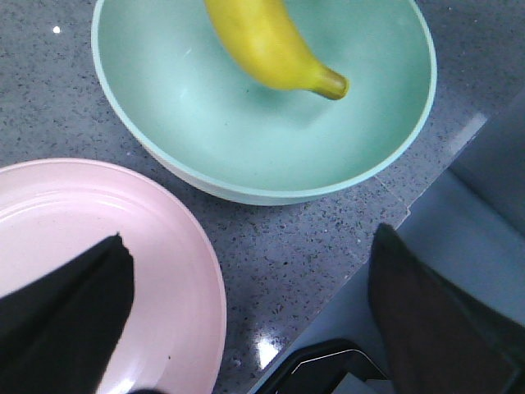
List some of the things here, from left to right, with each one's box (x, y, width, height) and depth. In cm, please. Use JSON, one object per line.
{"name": "pink plate", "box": [0, 158, 226, 236], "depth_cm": 25.7}
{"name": "mint green bowl", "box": [92, 0, 344, 205], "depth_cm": 27.8}
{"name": "yellow banana", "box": [204, 0, 145, 99], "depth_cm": 21.3}

